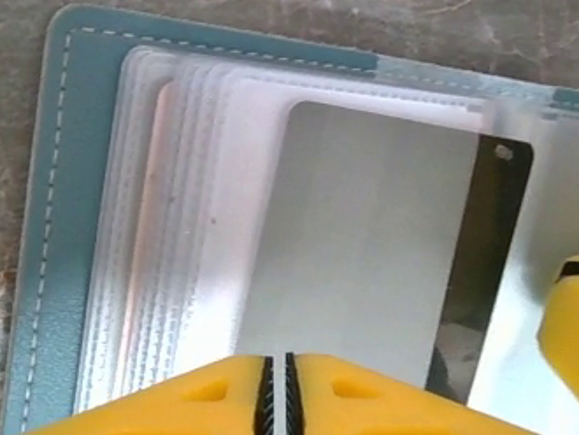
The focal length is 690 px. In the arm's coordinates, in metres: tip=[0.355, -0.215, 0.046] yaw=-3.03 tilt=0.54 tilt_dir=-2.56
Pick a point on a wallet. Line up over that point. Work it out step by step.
Wallet: pixel (246, 192)
Going straight down, the gripper lands at: (199, 300)
Offset right in the picture ~ 0.010 m
Offset up in the picture ~ 0.019 m
Picture right, in the arm's axes = (cos(yaw), sin(yaw)) = (cos(-3.03), sin(-3.03)) = (-0.994, -0.111)
Picture up, in the arm's axes = (-sin(yaw), cos(yaw)) = (0.111, -0.994)
Move = offset right * picture right + offset up * picture up = 0.010 * (-0.994, -0.111) + 0.019 * (0.111, -0.994) = (-0.008, -0.020) m
Goal = tip + move = (0.355, -0.215) + (-0.008, -0.020) = (0.347, -0.235) m
Length of the move = sqrt((-0.008)**2 + (-0.020)**2) = 0.022 m
Lined up before the move (within 0.02 m)? 0.022 >= 0.02, so no
